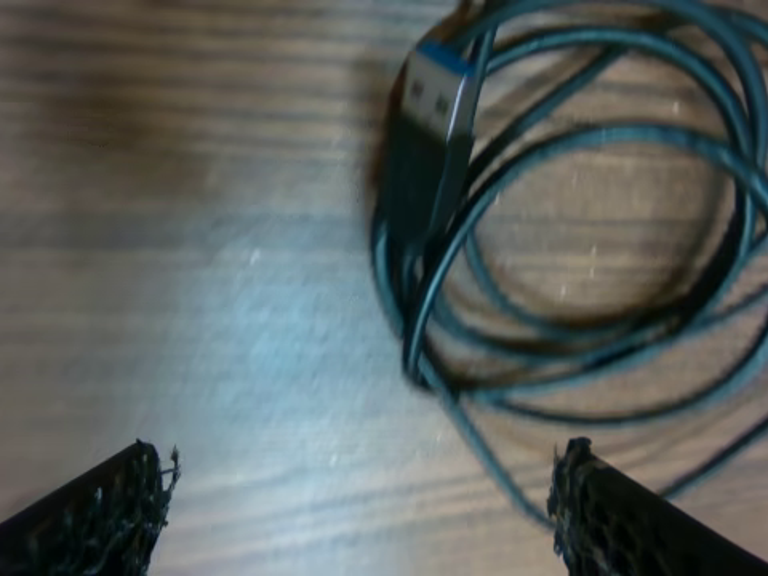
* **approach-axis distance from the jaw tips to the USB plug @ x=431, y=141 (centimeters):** 2.6
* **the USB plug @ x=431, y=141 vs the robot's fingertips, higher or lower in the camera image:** higher
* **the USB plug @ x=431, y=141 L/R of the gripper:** right
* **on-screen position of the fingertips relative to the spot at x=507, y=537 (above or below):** above
